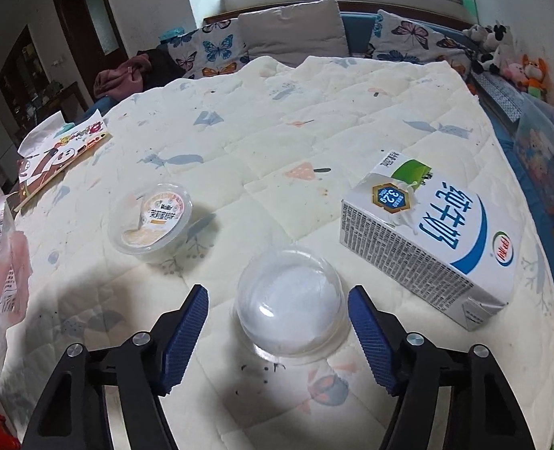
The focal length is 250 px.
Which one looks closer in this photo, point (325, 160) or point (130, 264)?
point (130, 264)

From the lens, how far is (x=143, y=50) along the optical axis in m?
1.459

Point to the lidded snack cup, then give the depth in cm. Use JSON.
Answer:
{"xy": [150, 217], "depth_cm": 17.7}

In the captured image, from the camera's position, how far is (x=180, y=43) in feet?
4.060

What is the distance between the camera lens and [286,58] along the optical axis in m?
1.167

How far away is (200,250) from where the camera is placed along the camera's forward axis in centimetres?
17.5

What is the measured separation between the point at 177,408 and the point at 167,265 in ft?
0.340

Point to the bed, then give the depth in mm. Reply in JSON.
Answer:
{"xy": [316, 97], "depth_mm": 297}

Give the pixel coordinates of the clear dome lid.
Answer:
(289, 301)

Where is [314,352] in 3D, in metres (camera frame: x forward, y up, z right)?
(0.122, -0.070, 0.021)

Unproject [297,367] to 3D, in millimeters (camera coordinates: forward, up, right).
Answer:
(118, -77, 11)

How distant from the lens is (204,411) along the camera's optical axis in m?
0.106

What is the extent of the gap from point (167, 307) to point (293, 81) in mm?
356

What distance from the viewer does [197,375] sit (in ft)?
0.394

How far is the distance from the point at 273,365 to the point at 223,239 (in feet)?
0.313

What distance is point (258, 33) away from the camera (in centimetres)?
111.5

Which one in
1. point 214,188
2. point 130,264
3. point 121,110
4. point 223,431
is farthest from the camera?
point 121,110

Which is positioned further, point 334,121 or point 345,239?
point 334,121

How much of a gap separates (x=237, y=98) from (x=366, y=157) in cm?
22.5

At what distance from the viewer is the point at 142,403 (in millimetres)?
44
